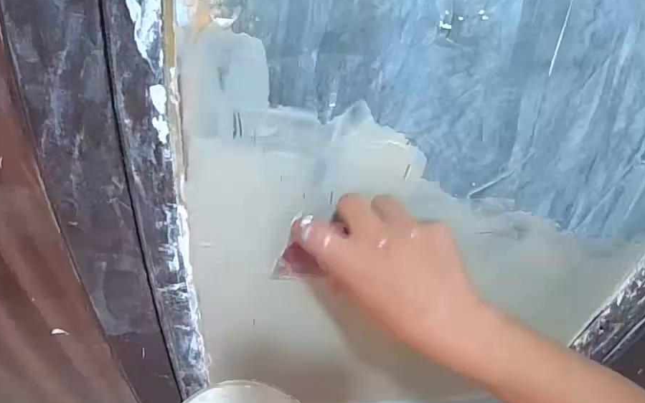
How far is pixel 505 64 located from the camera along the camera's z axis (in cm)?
29.2

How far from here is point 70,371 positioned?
0.920 meters

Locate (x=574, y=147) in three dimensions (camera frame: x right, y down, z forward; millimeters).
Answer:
(225, -60, 351)

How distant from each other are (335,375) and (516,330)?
378 mm

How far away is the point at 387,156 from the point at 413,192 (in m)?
0.045

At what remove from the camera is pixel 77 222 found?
0.336 meters

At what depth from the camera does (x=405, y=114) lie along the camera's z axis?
31.4cm

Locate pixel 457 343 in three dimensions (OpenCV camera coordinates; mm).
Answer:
(94, 95, 283)

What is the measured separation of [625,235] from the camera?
45.2 centimetres

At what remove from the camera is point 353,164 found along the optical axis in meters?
0.337

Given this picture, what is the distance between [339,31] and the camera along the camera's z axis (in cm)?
26.5

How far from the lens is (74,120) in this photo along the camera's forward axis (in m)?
0.277

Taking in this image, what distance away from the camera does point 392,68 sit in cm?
28.7

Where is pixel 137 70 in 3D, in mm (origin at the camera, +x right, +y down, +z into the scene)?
(-115, -89, 258)
